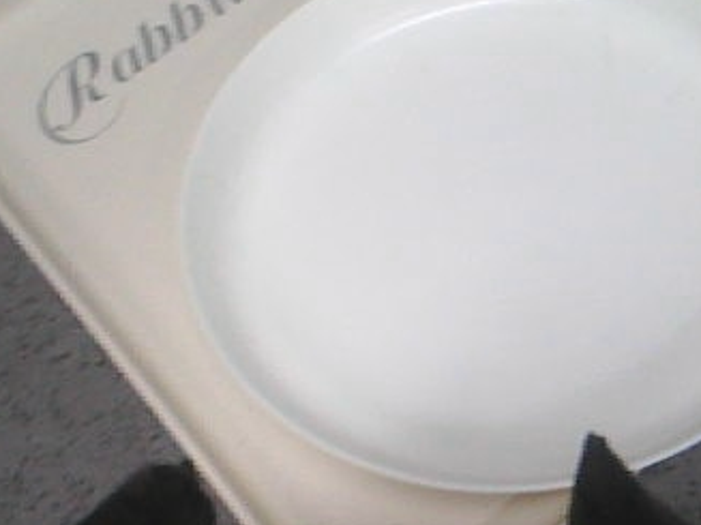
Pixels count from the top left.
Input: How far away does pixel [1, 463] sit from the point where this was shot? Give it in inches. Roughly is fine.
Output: 12 in
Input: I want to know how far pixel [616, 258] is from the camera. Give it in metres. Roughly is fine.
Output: 0.30 m
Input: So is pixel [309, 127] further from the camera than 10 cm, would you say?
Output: Yes
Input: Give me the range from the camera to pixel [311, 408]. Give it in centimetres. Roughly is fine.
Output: 29 cm
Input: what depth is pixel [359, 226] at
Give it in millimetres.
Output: 317 mm
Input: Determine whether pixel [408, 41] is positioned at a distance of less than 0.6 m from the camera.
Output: Yes
